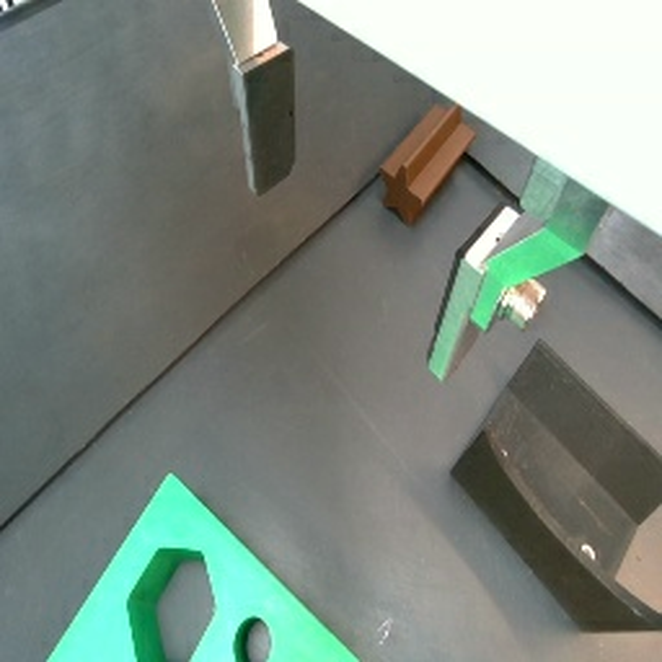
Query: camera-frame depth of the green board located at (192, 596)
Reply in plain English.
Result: The estimated depth of the green board located at (192, 596) from the camera is 28.7 centimeters.
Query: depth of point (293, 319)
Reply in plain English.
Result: The estimated depth of point (293, 319) from the camera is 37.4 centimeters.
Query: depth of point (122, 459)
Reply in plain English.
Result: The estimated depth of point (122, 459) from the camera is 32.4 centimeters.
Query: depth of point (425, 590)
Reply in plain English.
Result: The estimated depth of point (425, 590) from the camera is 29.2 centimeters.
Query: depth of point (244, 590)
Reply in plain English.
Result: The estimated depth of point (244, 590) from the camera is 24.5 centimeters.
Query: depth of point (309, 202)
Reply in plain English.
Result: The estimated depth of point (309, 202) from the camera is 39.6 centimeters.
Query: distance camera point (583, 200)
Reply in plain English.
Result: The picture puts point (583, 200) at a depth of 8.4 centimeters.
